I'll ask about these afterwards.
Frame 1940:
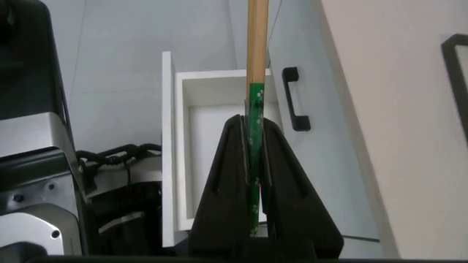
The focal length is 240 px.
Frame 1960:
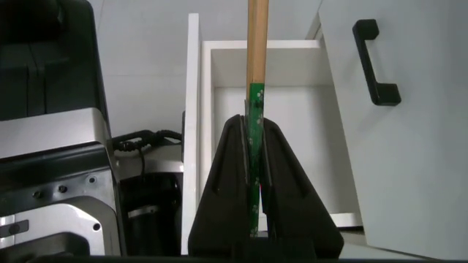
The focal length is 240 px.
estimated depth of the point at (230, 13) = 41.8 in.
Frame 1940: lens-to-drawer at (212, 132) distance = 24.5 in.
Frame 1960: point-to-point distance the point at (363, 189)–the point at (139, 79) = 38.5 in.
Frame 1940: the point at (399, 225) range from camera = 5.6 in.
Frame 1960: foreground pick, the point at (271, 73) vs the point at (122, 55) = The point at (271, 73).
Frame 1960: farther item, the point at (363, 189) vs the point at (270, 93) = The point at (270, 93).
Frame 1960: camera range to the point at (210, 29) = 41.1 in.
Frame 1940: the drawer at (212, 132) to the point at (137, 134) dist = 21.2 in.
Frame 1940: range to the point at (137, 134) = 40.4 in.
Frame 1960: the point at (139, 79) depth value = 40.2 in.
